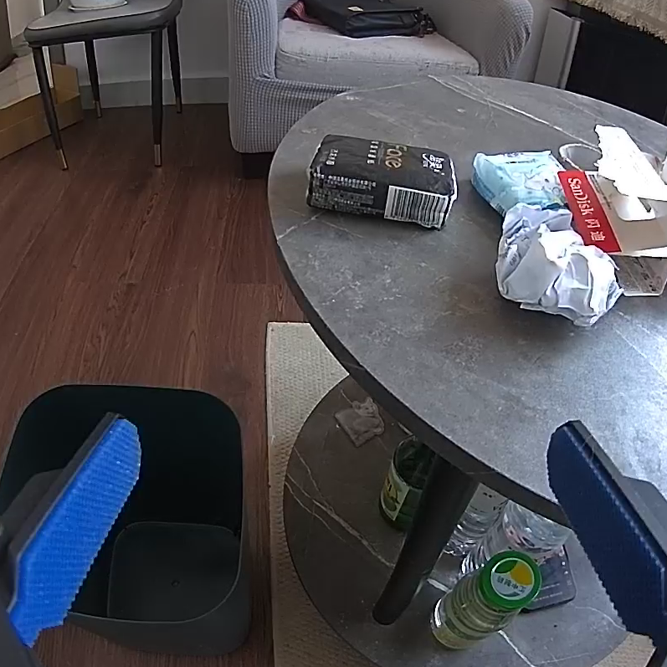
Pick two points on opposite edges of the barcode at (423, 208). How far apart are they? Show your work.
Physical size ~ 3.0 cm
Edge pixels: (387, 201), (446, 213)
Size in the image = sqrt((446 - 387)**2 + (213 - 201)**2) = 60 px
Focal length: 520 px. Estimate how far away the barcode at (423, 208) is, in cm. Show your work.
Distance = focal length * physical size / size in the image = 520 * 3.0 / 60 = 26.0 cm
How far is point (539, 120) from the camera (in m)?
0.411
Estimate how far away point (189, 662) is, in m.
0.467
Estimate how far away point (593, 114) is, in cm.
44.9
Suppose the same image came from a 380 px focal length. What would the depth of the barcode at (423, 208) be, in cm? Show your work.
Distance = focal length * physical size / size in the image = 380 * 3.0 / 60 = 19.0 cm
